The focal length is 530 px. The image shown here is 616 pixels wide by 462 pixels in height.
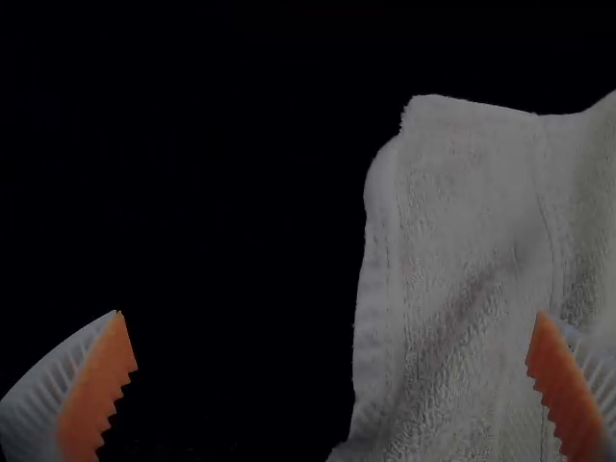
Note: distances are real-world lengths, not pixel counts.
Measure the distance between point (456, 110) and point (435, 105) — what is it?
0.037 feet

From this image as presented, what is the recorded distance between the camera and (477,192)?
0.699 feet

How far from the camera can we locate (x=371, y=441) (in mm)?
170

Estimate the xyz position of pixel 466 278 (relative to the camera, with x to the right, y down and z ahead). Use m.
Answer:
(0.049, 0.014, 0.195)

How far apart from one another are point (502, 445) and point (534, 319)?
49 mm

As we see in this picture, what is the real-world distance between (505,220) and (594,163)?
0.185ft

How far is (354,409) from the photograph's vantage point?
0.18 m

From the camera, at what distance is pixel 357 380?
0.18m

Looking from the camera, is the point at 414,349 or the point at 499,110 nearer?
the point at 414,349

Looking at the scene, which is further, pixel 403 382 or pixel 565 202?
pixel 565 202

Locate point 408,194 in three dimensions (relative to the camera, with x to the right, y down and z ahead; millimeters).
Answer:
(29, -18, 210)

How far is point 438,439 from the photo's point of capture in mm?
169

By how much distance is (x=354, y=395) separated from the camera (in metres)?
0.18

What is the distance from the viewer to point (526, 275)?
194 mm

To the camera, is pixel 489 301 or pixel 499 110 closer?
pixel 489 301

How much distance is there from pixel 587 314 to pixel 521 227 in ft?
0.15

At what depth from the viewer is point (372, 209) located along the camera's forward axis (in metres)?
0.21

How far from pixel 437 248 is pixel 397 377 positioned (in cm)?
5.3

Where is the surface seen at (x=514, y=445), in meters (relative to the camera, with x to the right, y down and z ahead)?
(0.064, 0.074, 0.168)

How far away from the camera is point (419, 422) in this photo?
0.562 ft

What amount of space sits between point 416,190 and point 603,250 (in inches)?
3.31
